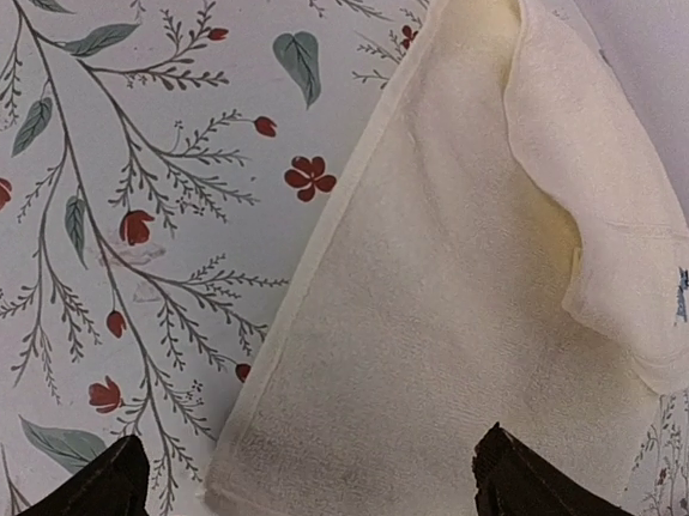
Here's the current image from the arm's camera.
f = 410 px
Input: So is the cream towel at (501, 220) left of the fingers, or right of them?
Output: right
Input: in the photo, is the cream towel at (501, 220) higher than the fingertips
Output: yes
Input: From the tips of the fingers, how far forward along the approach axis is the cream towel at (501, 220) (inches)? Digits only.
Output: 3.2
